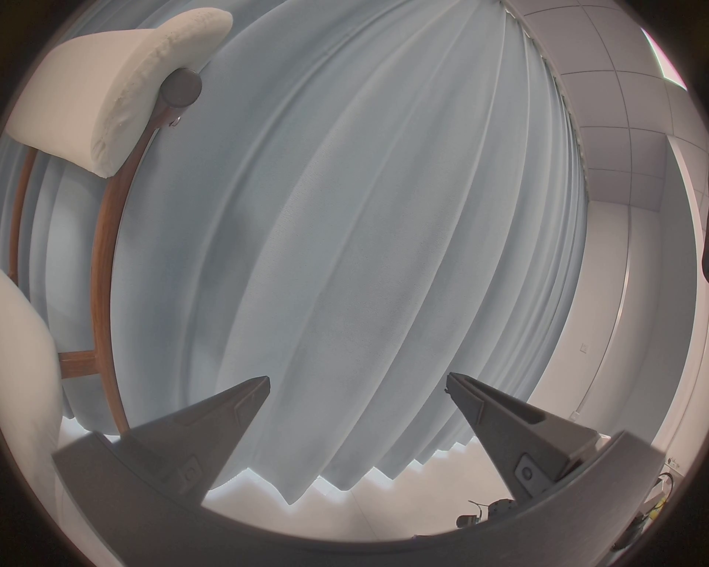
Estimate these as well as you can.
Camera-to-point at (x=393, y=195) range? (in inches) No need to be exact.
Seen from the camera, the point at (x=393, y=195) lies at a depth of 11 inches.

Who's farther from the camera here, the point at (x=218, y=270) or the point at (x=370, y=395)?
In this photo, of the point at (x=218, y=270) and the point at (x=370, y=395), the more distant one is the point at (x=370, y=395).

Estimate depth: the point at (x=364, y=213). (in inches) No need to be exact.
Judging by eye, the point at (x=364, y=213) is 12 inches from the camera.

Less than 5.6 inches from the camera: is that where the point at (x=364, y=270) is? Yes or no?
No

What's the camera depth reading for the point at (x=470, y=142)? (in inches) No need to be exact.
The depth at the point at (x=470, y=142) is 10 inches.

Estimate the camera's range to the point at (x=429, y=220). (in inches) No need to be exact.
Looking through the camera, the point at (x=429, y=220) is about 10 inches away.

Tell me how far it is between the point at (x=364, y=270) and the point at (x=364, y=213). (in inches) No need to be exact.
The distance from the point at (x=364, y=270) to the point at (x=364, y=213) is 4 inches.

